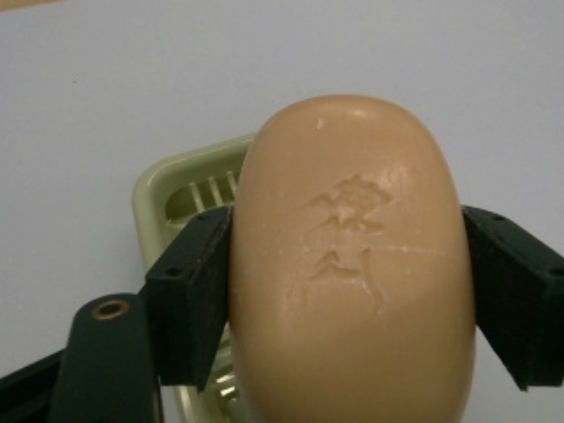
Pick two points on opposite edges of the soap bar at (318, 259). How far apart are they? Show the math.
True size ~ 5.1 cm
Edges: (231, 259), (467, 259)
Size in pixels = 467 - 231 = 236 px
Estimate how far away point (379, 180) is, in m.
0.08
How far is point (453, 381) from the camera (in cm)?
7.4
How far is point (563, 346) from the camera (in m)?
0.07
